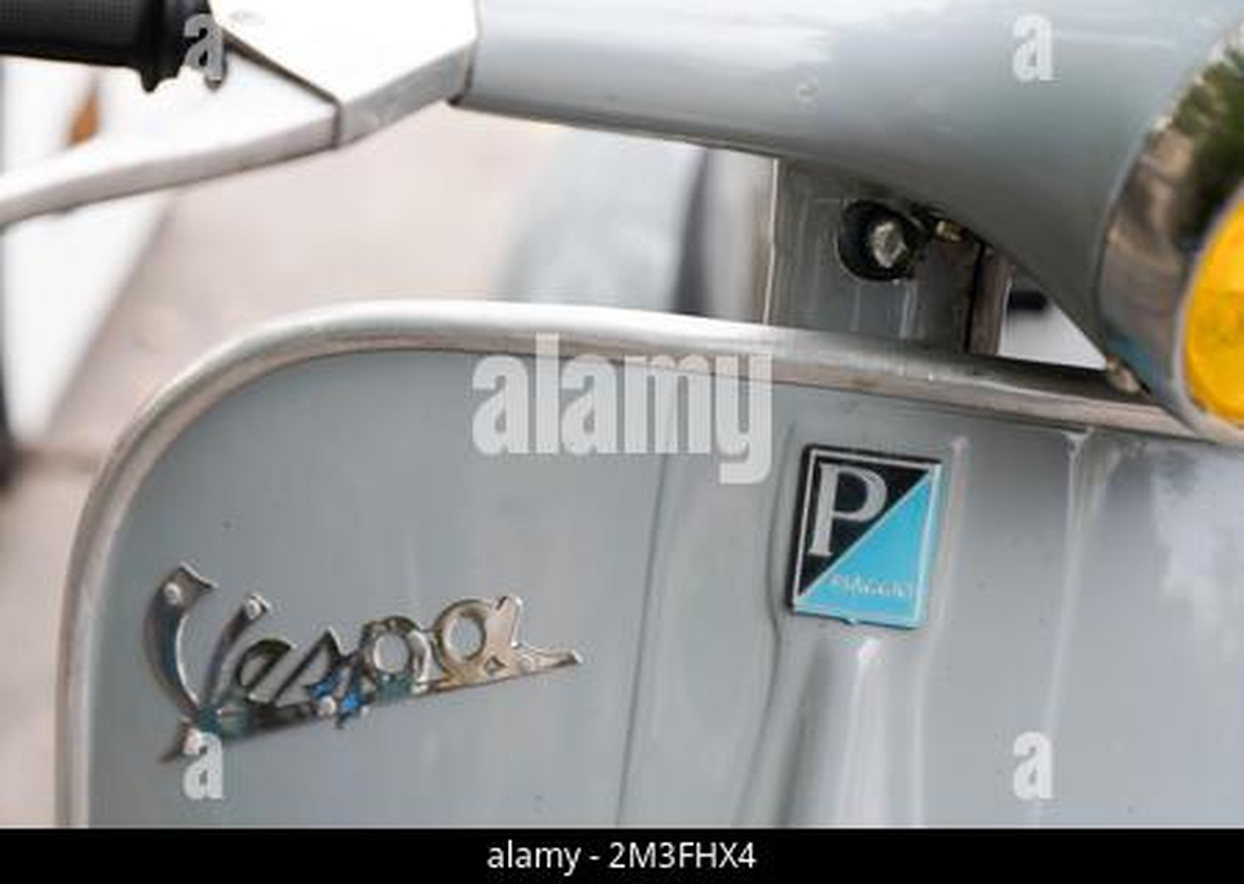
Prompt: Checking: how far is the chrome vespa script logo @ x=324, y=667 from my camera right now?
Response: 0.927 metres

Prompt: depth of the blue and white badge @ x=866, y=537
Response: 0.887 metres

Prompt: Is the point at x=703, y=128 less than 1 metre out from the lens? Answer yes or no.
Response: yes

